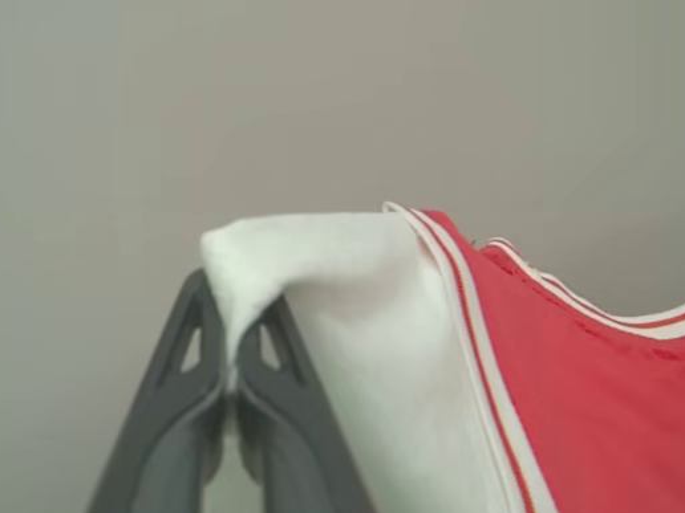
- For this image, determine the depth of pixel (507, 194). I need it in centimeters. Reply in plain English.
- Roughly 45.2 cm.
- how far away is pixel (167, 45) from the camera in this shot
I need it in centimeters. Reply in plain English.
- It's 32.0 cm away.
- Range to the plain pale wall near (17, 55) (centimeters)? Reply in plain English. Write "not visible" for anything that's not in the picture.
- The plain pale wall near (17, 55) sits about 29.2 cm away.
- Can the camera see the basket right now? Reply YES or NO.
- NO
